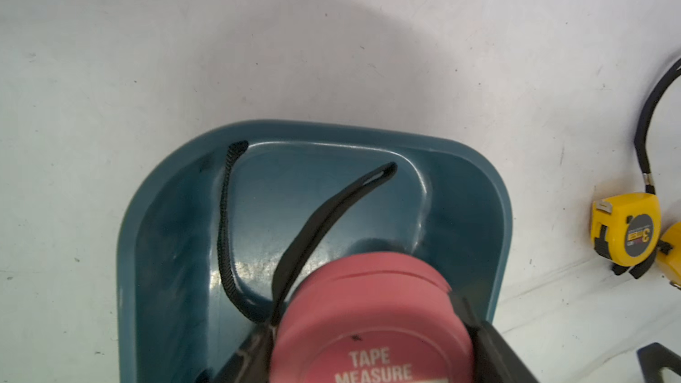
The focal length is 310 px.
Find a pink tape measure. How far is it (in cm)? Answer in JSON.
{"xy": [370, 366], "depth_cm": 7.4}
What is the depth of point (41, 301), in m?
0.15
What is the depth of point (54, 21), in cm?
12.8
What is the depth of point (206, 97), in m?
0.15
